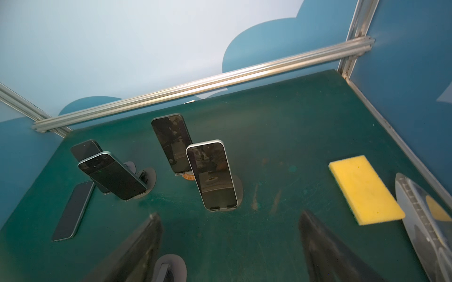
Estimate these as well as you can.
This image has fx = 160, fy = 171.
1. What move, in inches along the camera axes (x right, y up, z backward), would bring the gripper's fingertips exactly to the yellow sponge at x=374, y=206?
(10.5, -3.2, -7.6)
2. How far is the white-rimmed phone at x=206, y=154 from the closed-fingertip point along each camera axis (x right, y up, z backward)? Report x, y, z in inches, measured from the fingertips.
(-1.5, 0.3, -7.5)
